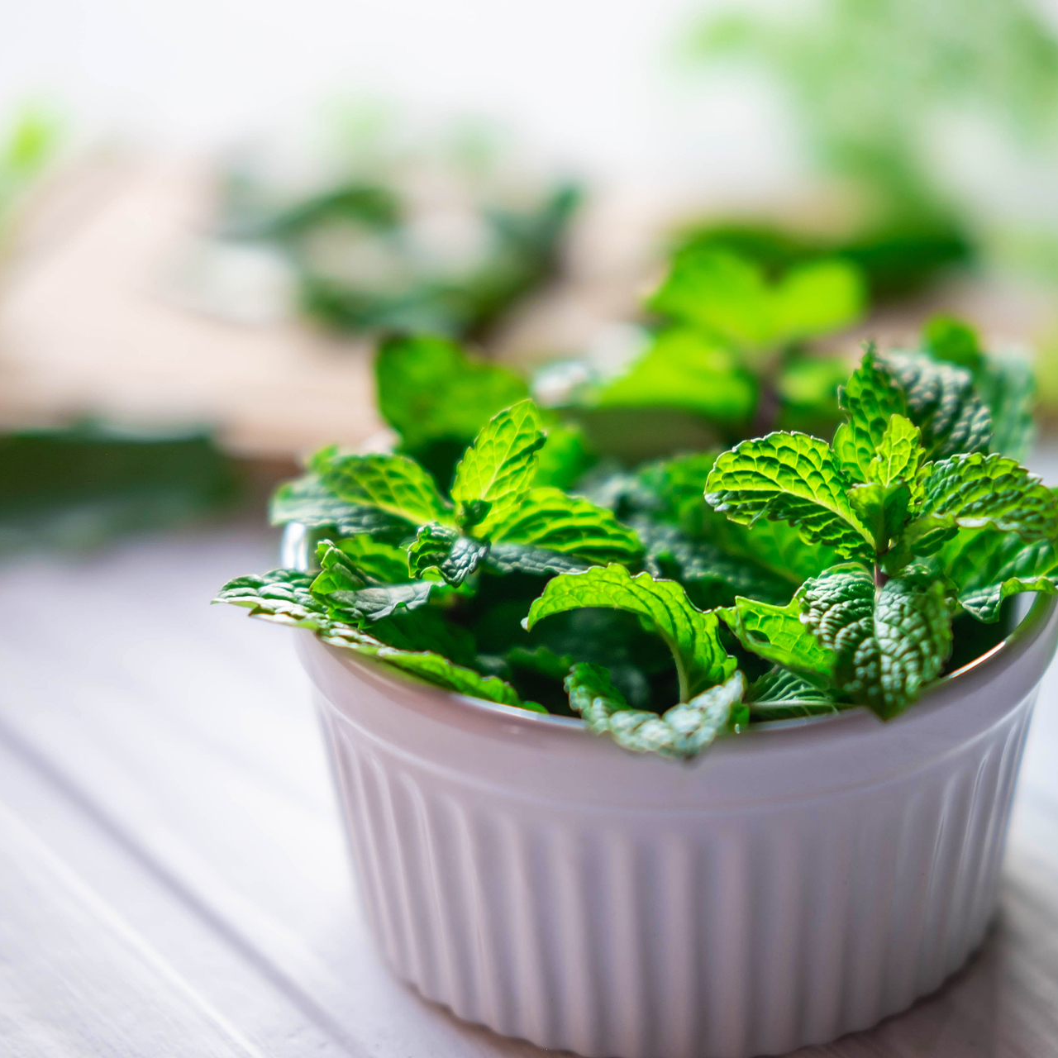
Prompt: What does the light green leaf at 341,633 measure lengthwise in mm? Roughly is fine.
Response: around 38 mm

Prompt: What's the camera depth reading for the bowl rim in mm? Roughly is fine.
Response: around 208 mm

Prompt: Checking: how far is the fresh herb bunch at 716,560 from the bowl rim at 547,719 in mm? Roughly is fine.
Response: around 38 mm

